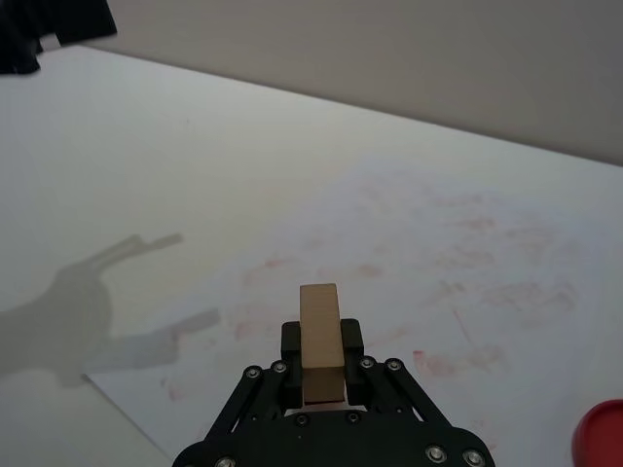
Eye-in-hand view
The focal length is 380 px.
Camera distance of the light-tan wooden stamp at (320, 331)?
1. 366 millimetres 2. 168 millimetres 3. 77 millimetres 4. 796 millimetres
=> 2. 168 millimetres
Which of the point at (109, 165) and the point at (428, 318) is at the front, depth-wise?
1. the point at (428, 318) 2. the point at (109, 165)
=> 1. the point at (428, 318)
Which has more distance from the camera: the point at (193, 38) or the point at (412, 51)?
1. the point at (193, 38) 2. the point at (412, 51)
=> 1. the point at (193, 38)
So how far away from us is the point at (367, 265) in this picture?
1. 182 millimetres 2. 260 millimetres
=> 2. 260 millimetres
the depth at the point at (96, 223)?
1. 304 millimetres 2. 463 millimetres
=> 1. 304 millimetres
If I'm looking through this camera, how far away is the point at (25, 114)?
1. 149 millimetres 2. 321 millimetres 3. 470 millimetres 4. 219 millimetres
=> 3. 470 millimetres
